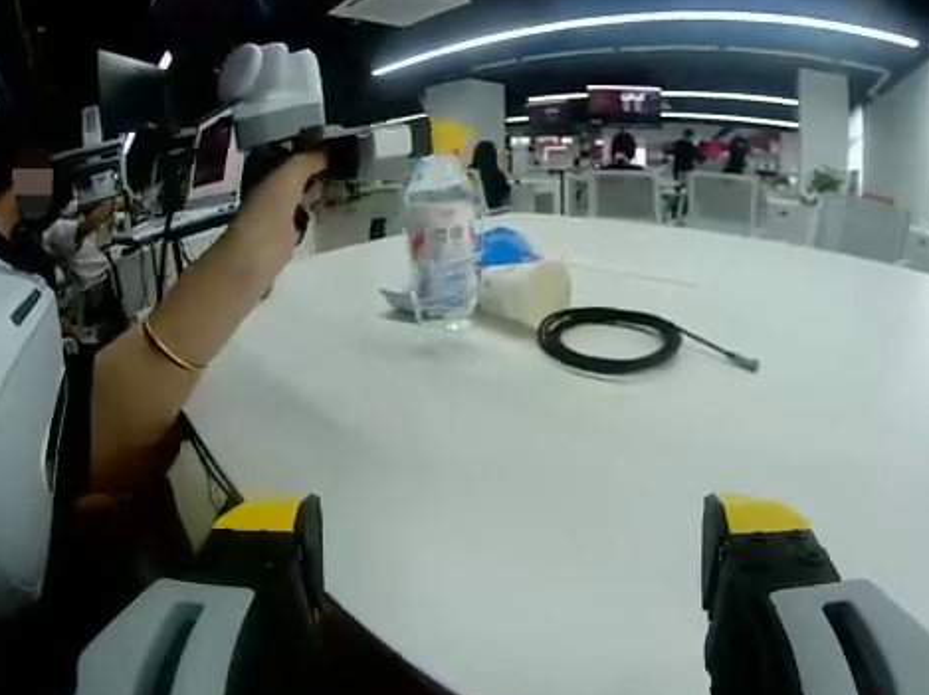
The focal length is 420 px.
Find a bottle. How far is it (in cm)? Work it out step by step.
Pixel: (440, 228)
Edges: (409, 243), (474, 241)
Span in the image = √((474 − 409)² + (243 − 241)²) = 65 px
Physical span ≈ 5.5 cm
Depth = focal length × physical span ÷ span in the image = 420 × 5.5 ÷ 65 = 35.5 cm
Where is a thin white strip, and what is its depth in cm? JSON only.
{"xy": [660, 14], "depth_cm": 329.5}
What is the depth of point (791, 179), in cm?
451.1
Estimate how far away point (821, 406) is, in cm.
25.7
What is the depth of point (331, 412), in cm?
28.8
